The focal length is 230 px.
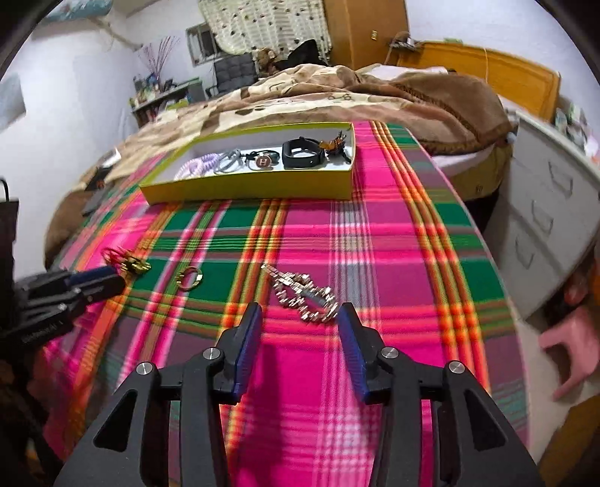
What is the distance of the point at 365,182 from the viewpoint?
0.768 feet

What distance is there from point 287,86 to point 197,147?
0.97 meters

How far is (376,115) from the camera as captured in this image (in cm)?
56.0

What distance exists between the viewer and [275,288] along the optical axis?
0.16 metres

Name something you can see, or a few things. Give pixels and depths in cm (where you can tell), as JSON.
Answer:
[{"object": "silver chain bracelet", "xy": [303, 295]}, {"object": "round charm", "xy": [263, 160], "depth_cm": 27.2}]

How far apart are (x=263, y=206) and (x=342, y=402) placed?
0.19m

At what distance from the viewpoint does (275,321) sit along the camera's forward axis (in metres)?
0.14

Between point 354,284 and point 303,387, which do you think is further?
point 354,284

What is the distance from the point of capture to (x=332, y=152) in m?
0.27

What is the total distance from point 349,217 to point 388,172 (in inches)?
3.90

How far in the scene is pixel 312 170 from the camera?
200mm

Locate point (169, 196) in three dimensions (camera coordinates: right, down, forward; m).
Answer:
(-0.167, -0.071, 0.260)

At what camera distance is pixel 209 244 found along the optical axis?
0.659 ft

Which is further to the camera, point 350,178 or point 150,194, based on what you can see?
point 150,194

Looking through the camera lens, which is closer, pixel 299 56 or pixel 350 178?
pixel 350 178

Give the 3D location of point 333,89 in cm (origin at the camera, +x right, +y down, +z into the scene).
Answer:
(16.6, -76.9, 89.0)

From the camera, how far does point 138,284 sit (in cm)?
17.9

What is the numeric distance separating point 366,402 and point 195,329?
124 millimetres
